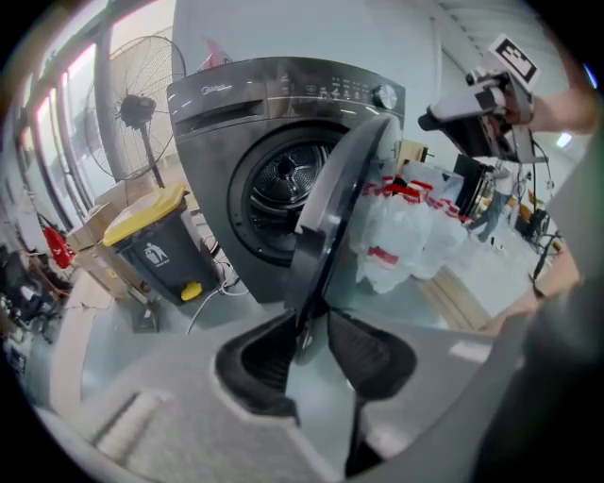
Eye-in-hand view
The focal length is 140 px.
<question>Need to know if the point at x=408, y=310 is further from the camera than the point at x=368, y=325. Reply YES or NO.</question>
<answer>YES.</answer>
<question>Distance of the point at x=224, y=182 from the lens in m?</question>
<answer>0.280</answer>
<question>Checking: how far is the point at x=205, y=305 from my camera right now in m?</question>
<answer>0.622</answer>
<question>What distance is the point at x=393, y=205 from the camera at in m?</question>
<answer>0.462</answer>
